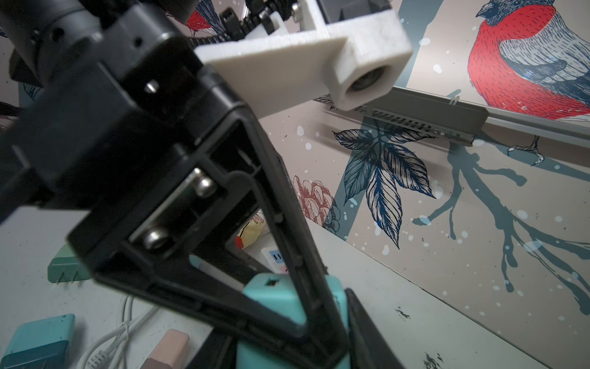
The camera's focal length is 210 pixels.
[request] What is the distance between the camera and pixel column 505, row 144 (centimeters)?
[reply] 46.8 cm
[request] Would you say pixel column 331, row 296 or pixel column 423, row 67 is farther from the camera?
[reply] Pixel column 423, row 67
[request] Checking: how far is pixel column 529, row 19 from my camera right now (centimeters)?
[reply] 43.6 cm
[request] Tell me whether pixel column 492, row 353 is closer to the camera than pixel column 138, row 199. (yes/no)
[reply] No
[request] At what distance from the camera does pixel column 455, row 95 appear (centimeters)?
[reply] 50.9 cm
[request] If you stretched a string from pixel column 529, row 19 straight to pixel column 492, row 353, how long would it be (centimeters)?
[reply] 64.4 cm
